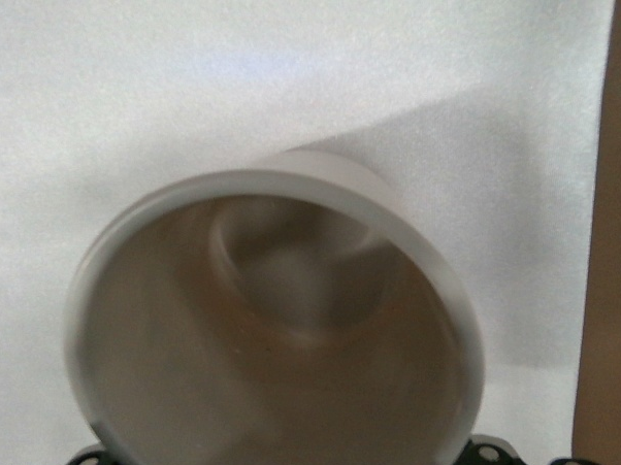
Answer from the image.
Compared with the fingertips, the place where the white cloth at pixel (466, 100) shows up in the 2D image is higher.
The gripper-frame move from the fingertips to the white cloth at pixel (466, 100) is 59 millimetres right, 115 millimetres up and 10 millimetres back.
